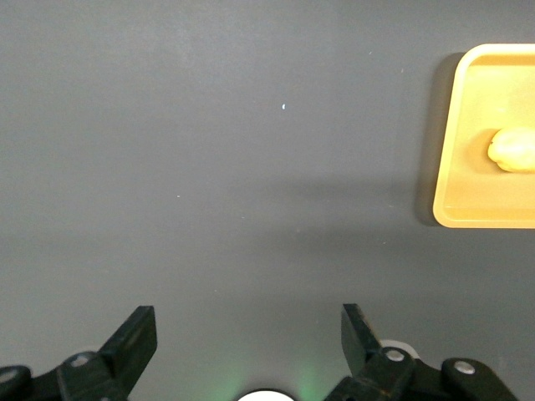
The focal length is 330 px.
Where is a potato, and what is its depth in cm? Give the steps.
Location: (512, 151)
Endpoints: (511, 128), (511, 171)
Size in pixels = 171 - 128 = 43 px
Actual size ≈ 6.3 cm
Distance = focal length × actual size / size in pixels = 330 × 6.3 / 43 = 48.3 cm
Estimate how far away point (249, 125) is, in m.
0.489
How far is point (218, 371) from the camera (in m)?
0.628
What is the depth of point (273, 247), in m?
0.548
